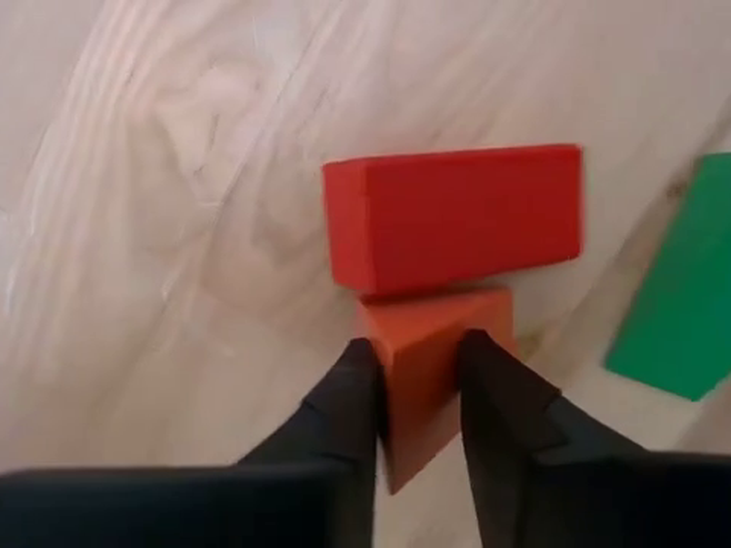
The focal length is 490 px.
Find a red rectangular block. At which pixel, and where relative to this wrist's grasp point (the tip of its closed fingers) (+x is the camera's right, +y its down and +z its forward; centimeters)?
(454, 216), offset (1.0, -3.1, -1.2)

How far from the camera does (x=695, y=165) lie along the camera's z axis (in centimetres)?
11.5

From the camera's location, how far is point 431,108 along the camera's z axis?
0.11 m

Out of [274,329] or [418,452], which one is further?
[274,329]

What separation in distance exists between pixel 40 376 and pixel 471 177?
0.12 meters

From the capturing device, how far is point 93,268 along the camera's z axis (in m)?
0.12

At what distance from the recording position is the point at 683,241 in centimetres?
11.3

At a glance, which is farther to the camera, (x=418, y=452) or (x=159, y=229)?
(x=159, y=229)

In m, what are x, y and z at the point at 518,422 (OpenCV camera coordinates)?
(0.021, 0.020, 0.067)

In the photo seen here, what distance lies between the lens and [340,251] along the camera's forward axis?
0.10m

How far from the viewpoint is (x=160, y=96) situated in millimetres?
112

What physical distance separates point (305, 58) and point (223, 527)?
0.10 m

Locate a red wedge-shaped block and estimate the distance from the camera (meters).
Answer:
(430, 358), 0.091 meters

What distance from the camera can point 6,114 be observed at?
0.11m

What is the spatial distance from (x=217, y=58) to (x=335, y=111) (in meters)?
0.03

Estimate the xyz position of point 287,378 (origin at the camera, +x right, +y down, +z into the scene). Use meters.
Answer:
(-0.021, 0.027, 0.128)

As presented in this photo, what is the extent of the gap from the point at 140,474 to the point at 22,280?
0.373 ft

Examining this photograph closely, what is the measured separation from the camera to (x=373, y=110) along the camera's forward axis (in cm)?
11.3
